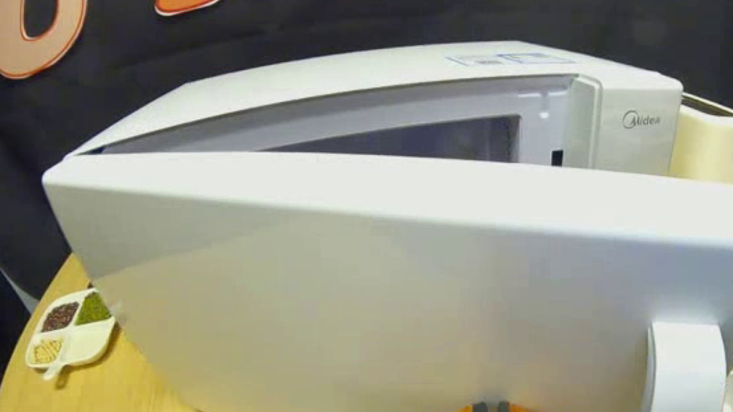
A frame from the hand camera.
Compared to the surface at <334, 198>, how much farther from the lens is the surface at <615, 146>, in mm?
123 mm
What's the z-distance of the smooth white microwave door located at <432, 290> from the camera, in mm?
117 mm
distance from camera to the surface at <394, 331>, in mm?
133 mm
Less than 74 mm between the lens and the surface at <497, 378>? Yes or no?
no
What depth does the camera see the surface at <697, 209> at, in mm?
84 mm
distance camera the surface at <183, 382>
Use mm.
251 mm
